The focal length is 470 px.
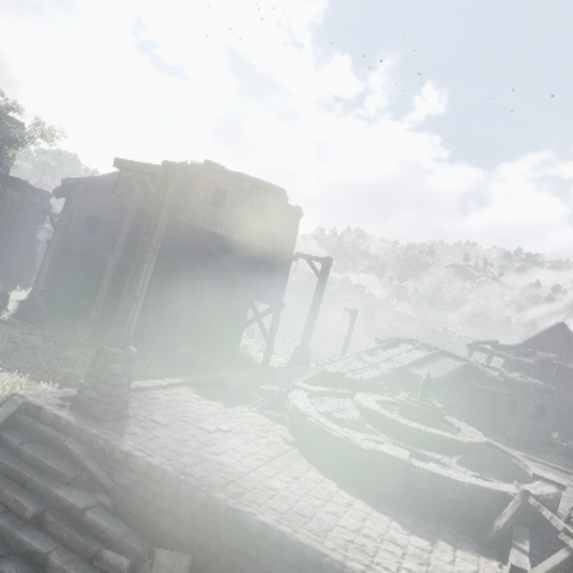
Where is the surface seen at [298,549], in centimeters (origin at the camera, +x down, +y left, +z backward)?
(329, -16, -600)

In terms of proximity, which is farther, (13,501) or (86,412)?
(86,412)

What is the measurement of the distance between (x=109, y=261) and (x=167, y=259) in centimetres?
275

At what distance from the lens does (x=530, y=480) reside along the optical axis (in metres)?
10.6

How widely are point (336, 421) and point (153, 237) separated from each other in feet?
19.5

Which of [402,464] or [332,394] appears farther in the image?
[332,394]

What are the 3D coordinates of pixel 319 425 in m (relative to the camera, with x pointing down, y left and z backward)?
(2.78, -0.66, -9.51)

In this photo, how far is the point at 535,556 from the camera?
7.90 m

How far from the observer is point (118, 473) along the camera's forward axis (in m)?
7.17

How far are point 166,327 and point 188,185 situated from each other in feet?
24.1

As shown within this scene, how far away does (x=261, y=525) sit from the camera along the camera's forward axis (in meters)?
6.22

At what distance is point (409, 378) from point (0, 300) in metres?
24.2

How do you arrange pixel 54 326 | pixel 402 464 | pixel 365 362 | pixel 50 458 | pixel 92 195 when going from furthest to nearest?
pixel 365 362 > pixel 92 195 > pixel 54 326 > pixel 402 464 > pixel 50 458

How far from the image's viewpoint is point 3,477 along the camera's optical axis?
7228 mm

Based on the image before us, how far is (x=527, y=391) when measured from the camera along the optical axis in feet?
85.8

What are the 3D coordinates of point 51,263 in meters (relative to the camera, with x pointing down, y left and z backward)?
(-1.10, 11.05, -21.95)

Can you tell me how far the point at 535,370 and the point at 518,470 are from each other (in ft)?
88.2

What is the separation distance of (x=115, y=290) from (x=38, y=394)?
19796 millimetres

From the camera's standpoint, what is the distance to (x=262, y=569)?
20.1ft

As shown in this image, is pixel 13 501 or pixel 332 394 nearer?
pixel 13 501

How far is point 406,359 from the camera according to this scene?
97.6ft

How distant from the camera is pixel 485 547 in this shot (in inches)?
300

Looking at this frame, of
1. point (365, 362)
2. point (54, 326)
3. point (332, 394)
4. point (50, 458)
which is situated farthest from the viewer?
point (365, 362)
